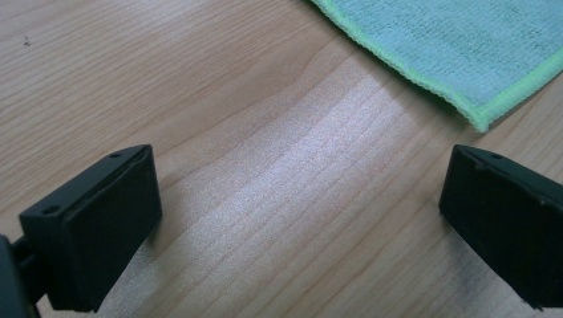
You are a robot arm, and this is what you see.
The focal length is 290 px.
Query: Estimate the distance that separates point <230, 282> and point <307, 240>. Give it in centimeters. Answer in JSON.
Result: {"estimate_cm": 2.7}
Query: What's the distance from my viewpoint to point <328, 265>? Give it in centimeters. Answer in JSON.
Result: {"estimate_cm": 9.1}
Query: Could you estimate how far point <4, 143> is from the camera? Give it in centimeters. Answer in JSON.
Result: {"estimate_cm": 10.5}
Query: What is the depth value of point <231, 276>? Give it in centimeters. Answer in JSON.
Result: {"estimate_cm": 8.9}
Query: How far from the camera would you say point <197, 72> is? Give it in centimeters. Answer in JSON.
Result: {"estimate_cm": 11.8}
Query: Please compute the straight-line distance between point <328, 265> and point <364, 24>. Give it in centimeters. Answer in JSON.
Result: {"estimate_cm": 10.4}
